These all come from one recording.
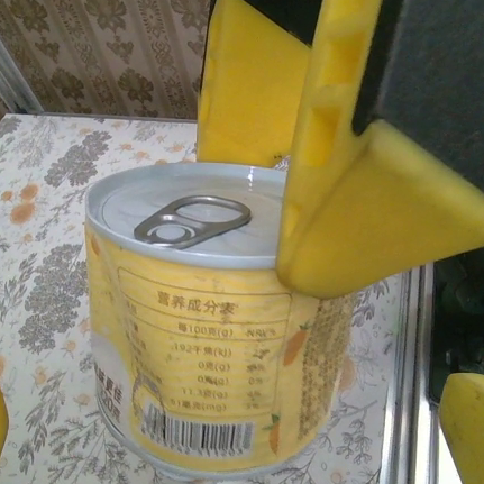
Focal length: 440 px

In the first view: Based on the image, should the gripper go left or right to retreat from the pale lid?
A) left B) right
B
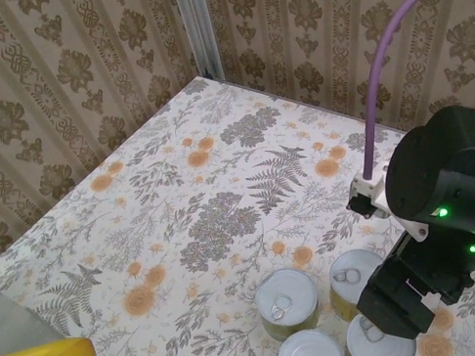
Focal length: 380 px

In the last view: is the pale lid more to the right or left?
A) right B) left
A
